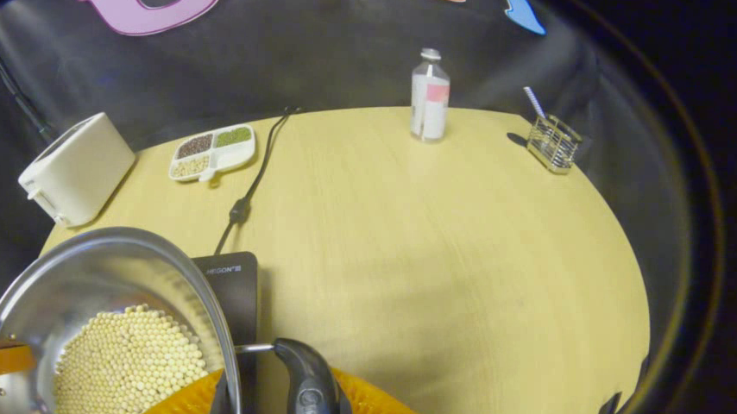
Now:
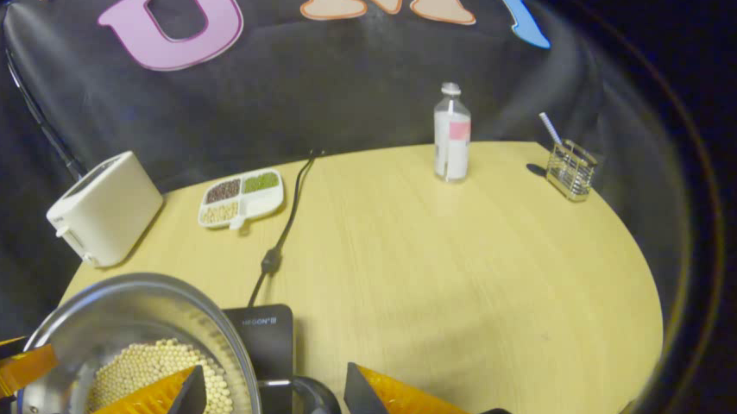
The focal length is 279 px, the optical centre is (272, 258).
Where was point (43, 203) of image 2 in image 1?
[15, 170]
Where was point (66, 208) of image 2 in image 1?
[37, 170]
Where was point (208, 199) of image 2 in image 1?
[179, 154]
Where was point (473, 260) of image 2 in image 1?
[446, 218]
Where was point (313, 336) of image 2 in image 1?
[279, 287]
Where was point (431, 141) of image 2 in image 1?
[407, 101]
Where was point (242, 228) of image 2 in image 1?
[212, 181]
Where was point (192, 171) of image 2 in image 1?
[165, 129]
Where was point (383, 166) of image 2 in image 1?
[359, 124]
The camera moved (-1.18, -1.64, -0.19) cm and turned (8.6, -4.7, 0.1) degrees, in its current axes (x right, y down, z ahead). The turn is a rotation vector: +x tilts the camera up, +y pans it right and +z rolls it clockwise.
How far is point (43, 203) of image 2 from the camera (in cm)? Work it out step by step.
In image 1: (15, 170)
Lens distortion: too large to triangulate
Depth by eye ≈ 47.0 cm
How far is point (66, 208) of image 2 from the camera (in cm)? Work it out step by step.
In image 1: (37, 170)
Lens distortion: too large to triangulate
Depth by eye ≈ 35.6 cm
